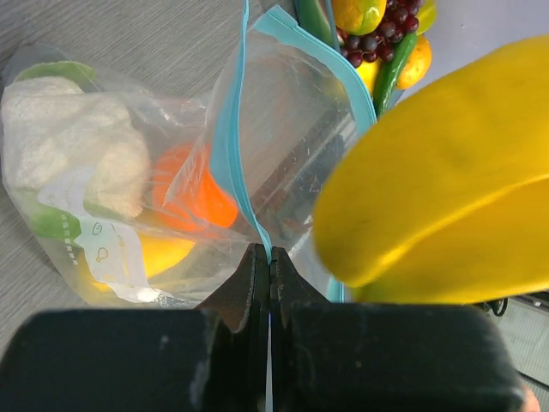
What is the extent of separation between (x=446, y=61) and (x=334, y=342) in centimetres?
70.1

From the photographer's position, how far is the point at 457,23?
54.6 cm

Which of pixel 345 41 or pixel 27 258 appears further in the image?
pixel 345 41

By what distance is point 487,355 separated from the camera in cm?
3.1

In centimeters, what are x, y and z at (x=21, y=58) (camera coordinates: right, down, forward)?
(-18.3, -10.7, 24.0)

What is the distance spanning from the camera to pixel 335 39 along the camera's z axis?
15.39 inches

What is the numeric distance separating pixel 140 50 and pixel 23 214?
6.68 inches

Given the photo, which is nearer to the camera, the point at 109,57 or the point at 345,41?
the point at 109,57

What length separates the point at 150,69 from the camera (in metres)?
0.31

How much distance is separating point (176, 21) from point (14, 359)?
1.156 ft

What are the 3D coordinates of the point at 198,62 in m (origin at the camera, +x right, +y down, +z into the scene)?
(-0.080, -0.151, 0.348)

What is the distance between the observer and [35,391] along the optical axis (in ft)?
0.10

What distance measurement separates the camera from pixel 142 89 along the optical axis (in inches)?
12.29

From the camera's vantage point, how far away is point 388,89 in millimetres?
482

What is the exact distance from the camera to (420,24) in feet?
1.55

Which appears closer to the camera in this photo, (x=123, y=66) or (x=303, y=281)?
(x=303, y=281)

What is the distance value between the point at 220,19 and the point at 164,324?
386mm

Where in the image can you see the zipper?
(230,146)
